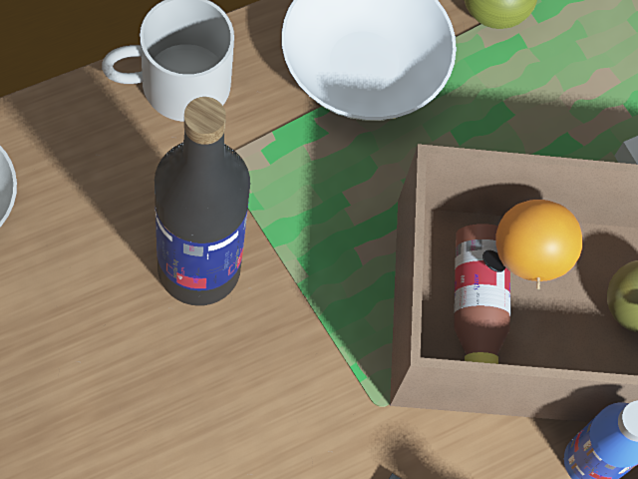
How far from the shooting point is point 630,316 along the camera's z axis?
1.25 m

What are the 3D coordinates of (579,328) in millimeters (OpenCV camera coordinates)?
(239, 82, 1294)

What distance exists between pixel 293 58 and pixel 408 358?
0.34m

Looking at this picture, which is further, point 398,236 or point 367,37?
point 367,37

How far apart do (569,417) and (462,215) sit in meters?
0.21

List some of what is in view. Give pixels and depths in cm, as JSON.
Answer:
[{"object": "bowl", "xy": [369, 54], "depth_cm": 138.2}, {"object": "bottle", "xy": [479, 295], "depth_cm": 124.5}]

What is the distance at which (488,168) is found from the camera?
1.24m

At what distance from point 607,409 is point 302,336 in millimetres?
280

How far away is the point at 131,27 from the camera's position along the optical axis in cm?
220.5

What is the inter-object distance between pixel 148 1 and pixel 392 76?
94.1 centimetres

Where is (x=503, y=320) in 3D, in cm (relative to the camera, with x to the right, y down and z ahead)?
(16.3, 7.1, 124.3)

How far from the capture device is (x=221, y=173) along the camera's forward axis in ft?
3.52

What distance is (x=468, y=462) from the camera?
124.3 cm

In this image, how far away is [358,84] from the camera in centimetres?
136.8

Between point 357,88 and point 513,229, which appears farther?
point 357,88

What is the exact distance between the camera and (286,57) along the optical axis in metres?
1.33

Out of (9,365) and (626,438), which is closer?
(626,438)

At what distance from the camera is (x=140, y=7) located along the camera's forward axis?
222.0 centimetres
